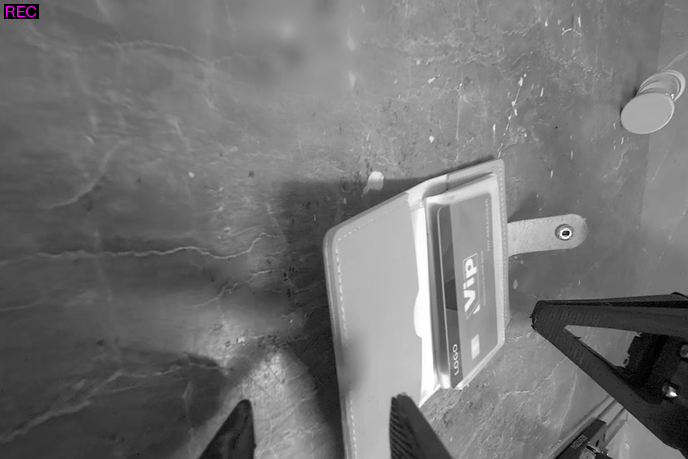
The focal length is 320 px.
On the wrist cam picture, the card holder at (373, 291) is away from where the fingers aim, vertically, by 1 in up.
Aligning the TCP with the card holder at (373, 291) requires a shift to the right.
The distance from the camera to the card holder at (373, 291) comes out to 4 in.
